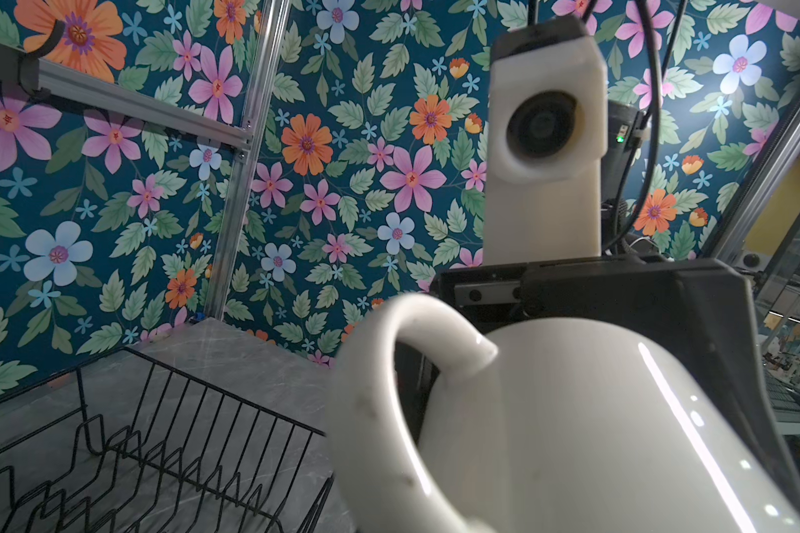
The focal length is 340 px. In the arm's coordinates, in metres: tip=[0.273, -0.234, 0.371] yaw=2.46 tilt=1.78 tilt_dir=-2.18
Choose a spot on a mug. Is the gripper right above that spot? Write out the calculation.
Mug: at (625, 515)
Spot straight below the gripper: below the picture
Gap right in the picture ≈ 0.015 m
Gap up in the picture ≈ -0.043 m (measured parallel to the ground, though from here the point appears above the landing spot)
Picture right, in the arm's axes = (cos(yaw), sin(yaw)) = (cos(2.46), sin(2.46)) = (-0.777, 0.630)
Picture up, in the arm's axes = (-sin(yaw), cos(yaw)) = (-0.630, -0.777)
Move = gap right × picture right + gap up × picture up = 0.015 × (-0.777, 0.630) + (-0.043) × (-0.630, -0.777) = (0.015, 0.043) m
Goal = tip + move = (0.273, -0.234) + (0.015, 0.043) = (0.288, -0.191) m
Length of the move = √(0.015² + 0.043²) = 0.046 m
Lined up (within 0.02 m)? 0.046 ≥ 0.02, so no
